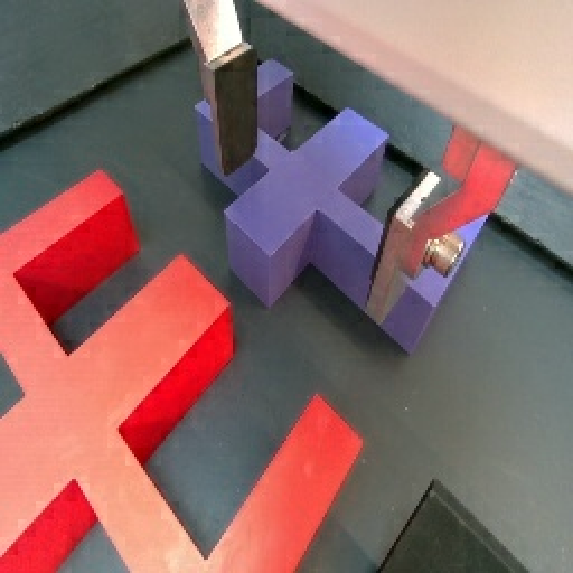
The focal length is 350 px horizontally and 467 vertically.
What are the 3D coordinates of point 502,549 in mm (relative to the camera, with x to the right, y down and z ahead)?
(63, 55, 98)

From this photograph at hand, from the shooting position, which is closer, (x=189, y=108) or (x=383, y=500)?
(x=383, y=500)

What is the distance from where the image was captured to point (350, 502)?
136mm

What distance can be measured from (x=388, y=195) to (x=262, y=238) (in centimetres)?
10.4

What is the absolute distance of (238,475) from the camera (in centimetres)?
13.8

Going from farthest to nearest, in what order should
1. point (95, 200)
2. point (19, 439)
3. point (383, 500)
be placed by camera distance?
point (95, 200) → point (383, 500) → point (19, 439)

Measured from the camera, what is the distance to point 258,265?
16.4 cm

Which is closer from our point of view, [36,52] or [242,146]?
[242,146]

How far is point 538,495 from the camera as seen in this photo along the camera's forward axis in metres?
0.141

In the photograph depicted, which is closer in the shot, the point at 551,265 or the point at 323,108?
the point at 551,265

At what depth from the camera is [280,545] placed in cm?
10.1

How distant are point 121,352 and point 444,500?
0.368 feet

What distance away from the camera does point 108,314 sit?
169 millimetres

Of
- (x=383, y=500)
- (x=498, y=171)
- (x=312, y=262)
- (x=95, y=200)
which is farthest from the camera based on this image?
(x=312, y=262)

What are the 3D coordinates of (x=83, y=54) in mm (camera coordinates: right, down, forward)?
(-137, -123, 244)

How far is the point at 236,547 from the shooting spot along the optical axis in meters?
0.100

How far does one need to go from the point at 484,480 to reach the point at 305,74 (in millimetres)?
227

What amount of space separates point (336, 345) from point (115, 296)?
111mm

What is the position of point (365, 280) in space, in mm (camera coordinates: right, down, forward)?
(41, -3, 167)

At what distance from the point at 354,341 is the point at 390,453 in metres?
0.042

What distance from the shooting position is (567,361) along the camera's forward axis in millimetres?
172

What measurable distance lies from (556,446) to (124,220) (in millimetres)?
213

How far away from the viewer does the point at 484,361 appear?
16.9 cm
